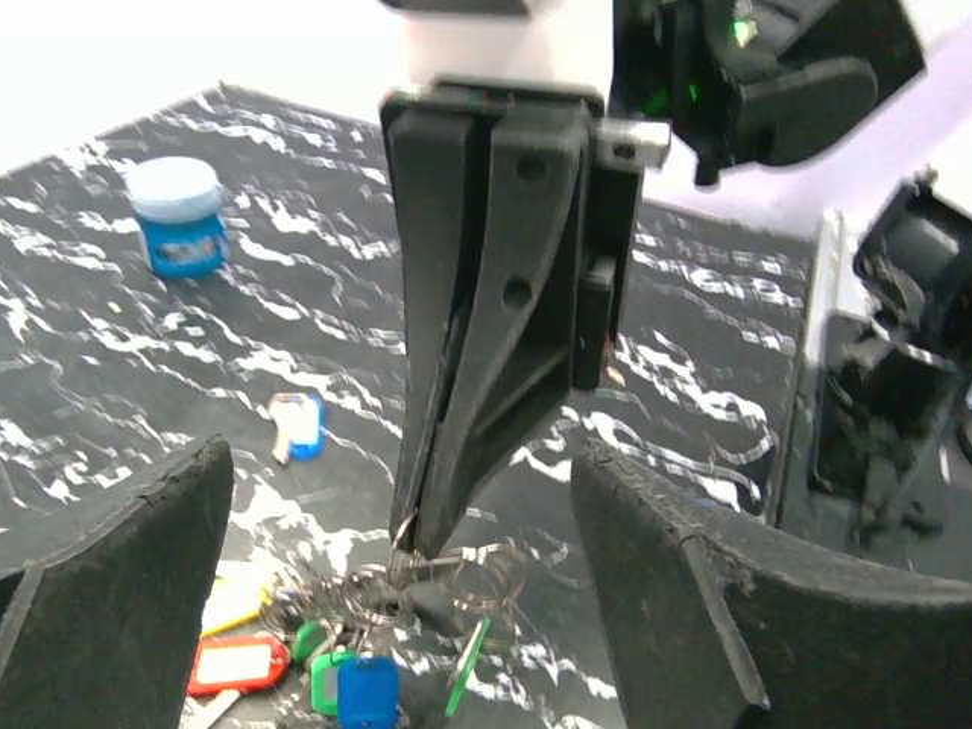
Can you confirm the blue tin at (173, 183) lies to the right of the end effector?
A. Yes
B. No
B.
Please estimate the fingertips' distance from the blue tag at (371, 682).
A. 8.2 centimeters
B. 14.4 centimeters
B.
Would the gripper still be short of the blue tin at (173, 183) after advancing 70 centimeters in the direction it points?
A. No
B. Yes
A.
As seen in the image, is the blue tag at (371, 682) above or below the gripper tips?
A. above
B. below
B.
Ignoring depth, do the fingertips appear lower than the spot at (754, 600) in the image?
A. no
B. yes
A.
